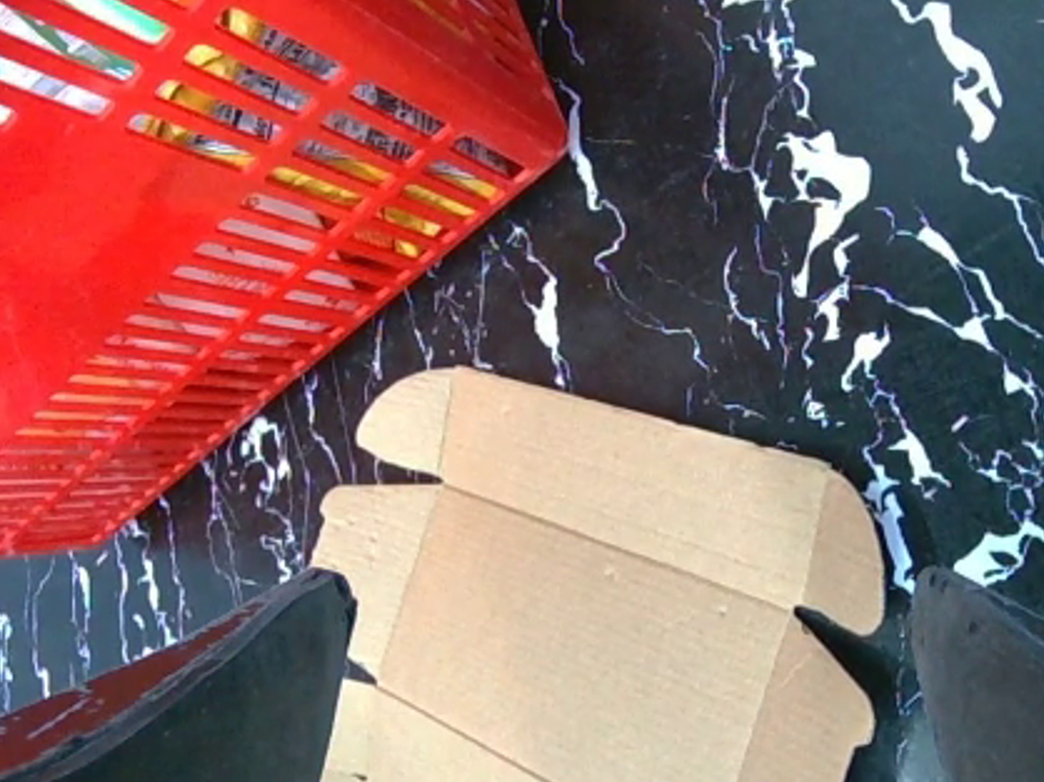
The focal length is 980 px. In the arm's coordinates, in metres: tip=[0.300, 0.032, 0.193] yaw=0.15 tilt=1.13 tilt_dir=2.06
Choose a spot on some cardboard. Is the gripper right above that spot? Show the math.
Cardboard: pixel (603, 720)
Going straight down, the gripper lands at: (979, 609)
Error right in the picture ≈ -0.139 m
Error up in the picture ≈ -0.040 m
Picture right, in the arm's axes = (cos(yaw), sin(yaw)) = (cos(0.15), sin(0.15)) = (0.989, 0.149)
Picture up, in the arm's axes = (-sin(yaw), cos(yaw)) = (-0.149, 0.989)
Move = error right * picture right + error up * picture up = -0.139 * (0.989, 0.149) + (-0.040) * (-0.149, 0.989) = (-0.132, -0.060) m
Target = tip + move = (0.300, 0.032) + (-0.132, -0.060) = (0.168, -0.028) m
Length of the move = sqrt((-0.132)^2 + (-0.060)^2) = 0.145 m
Lined up (within 0.02 m)? 0.145 >= 0.02, so no
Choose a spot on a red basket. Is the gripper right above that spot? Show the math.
Red basket: pixel (171, 111)
Going straight down, the gripper lands at: (979, 609)
Error right in the picture ≈ -0.172 m
Error up in the picture ≈ 0.141 m
Picture right, in the arm's axes = (cos(yaw), sin(yaw)) = (cos(0.15), sin(0.15)) = (0.989, 0.149)
Picture up, in the arm's axes = (-sin(yaw), cos(yaw)) = (-0.149, 0.989)
Move = error right * picture right + error up * picture up = -0.172 * (0.989, 0.149) + 0.141 * (-0.149, 0.989) = (-0.191, 0.114) m
Target = tip + move = (0.300, 0.032) + (-0.191, 0.114) = (0.109, 0.146) m
Length of the move = sqrt((-0.191)^2 + 0.114^2) = 0.222 m
Lined up (within 0.02 m)? 0.222 >= 0.02, so no
